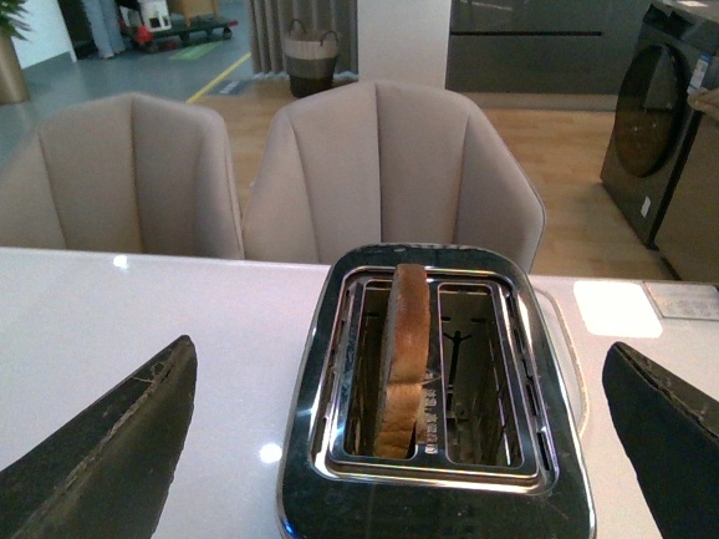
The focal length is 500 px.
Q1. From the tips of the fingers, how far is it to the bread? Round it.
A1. 6 in.

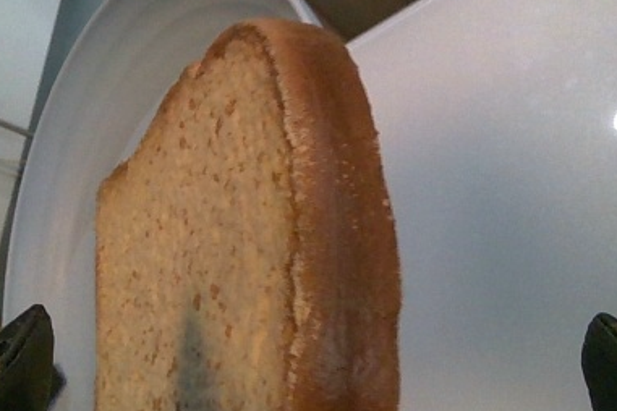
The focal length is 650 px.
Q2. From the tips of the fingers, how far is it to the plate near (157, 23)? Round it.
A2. 6 in.

